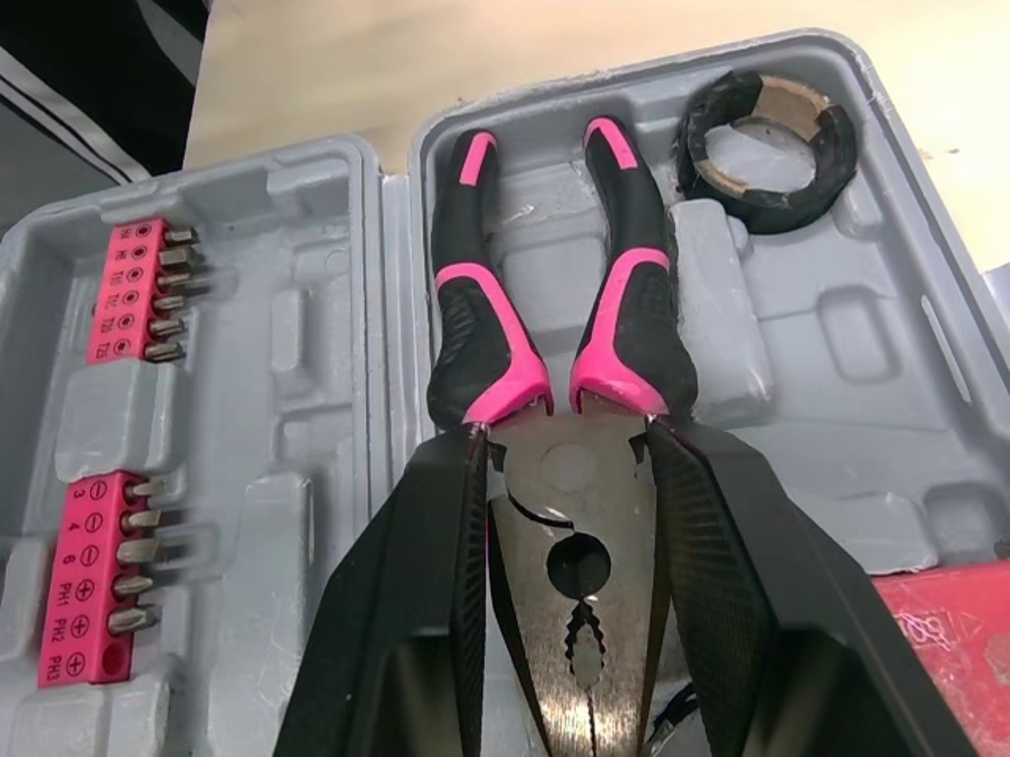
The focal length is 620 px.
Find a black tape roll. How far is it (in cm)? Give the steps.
Position in the image: (759, 95)
Endpoints: (688, 108), (838, 191)
Size in the image = sqrt((838 - 688)**2 + (191 - 108)**2) = 171 px
Actual size ~ 4.4 cm
Depth = focal length * actual size / size in the image = 620 * 4.4 / 171 = 16.0 cm
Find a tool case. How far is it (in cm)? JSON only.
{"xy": [846, 338], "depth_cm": 14.0}
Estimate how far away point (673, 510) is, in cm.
8.5
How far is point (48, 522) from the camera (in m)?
0.158
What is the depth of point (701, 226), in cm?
15.0
